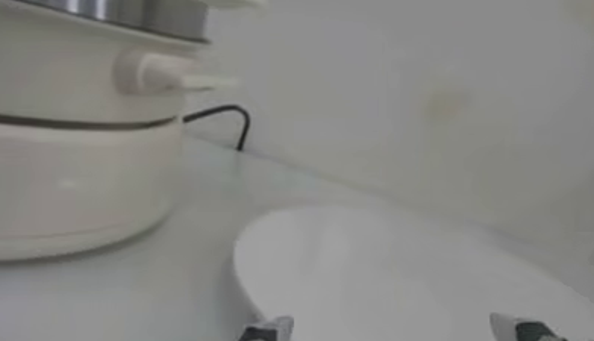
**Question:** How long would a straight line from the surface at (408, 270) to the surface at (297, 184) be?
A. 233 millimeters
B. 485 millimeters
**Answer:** A. 233 millimeters

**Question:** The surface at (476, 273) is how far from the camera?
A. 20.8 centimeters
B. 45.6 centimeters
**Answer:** B. 45.6 centimeters

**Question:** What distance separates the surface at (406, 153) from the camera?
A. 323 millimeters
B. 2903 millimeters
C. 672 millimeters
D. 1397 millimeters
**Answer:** C. 672 millimeters

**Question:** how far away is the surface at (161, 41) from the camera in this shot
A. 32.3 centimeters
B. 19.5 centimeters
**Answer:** A. 32.3 centimeters

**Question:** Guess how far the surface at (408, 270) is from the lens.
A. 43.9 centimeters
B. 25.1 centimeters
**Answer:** A. 43.9 centimeters

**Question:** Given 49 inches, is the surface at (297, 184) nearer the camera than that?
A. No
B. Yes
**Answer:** B. Yes

